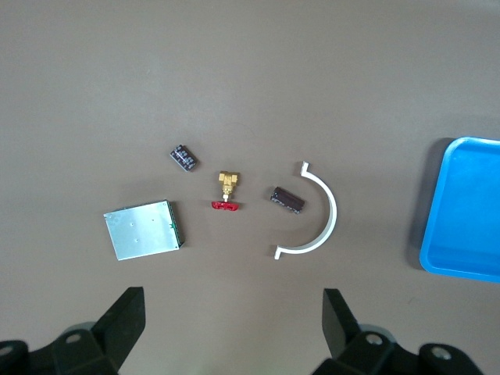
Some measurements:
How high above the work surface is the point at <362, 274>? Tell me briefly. Measured up from the work surface, the point at <362, 274> is at 0 mm.
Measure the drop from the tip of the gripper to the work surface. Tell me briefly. The tool tip's height over the work surface is 440 mm.
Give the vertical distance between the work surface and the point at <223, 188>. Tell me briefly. Measured up from the work surface, the point at <223, 188> is at 24 mm.
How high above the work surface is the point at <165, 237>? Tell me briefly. The point at <165, 237> is 38 mm above the work surface.
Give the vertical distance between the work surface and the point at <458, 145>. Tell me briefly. Relative to the work surface, the height of the point at <458, 145> is 34 mm.
